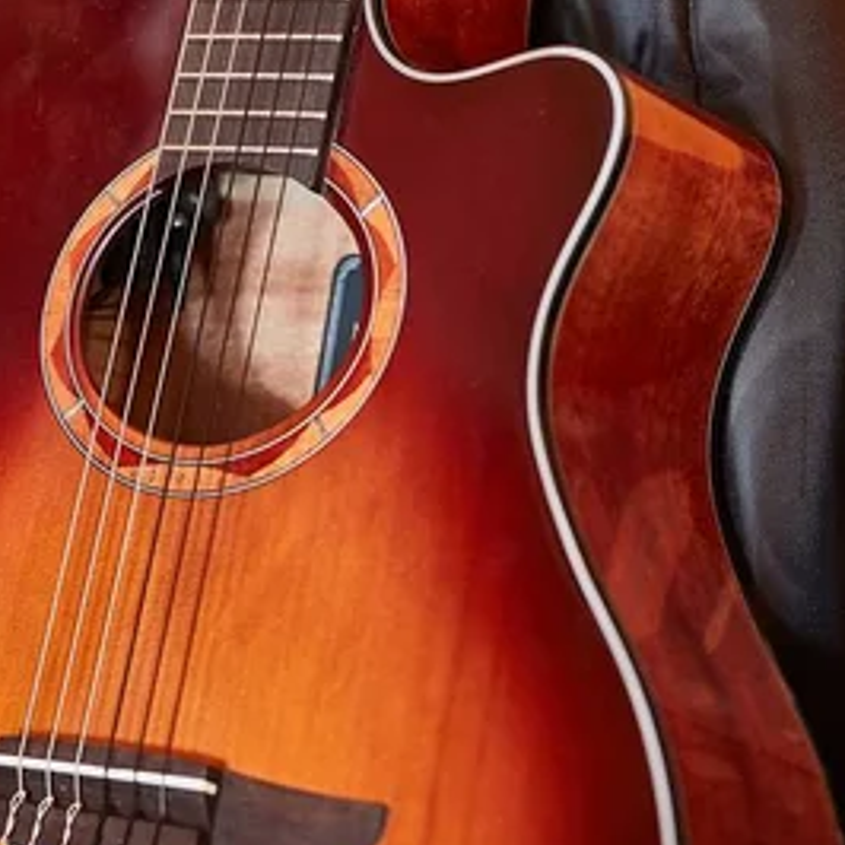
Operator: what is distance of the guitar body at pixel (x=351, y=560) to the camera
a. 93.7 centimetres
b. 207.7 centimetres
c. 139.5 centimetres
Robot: a. 93.7 centimetres
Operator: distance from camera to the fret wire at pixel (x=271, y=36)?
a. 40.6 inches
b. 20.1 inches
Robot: a. 40.6 inches
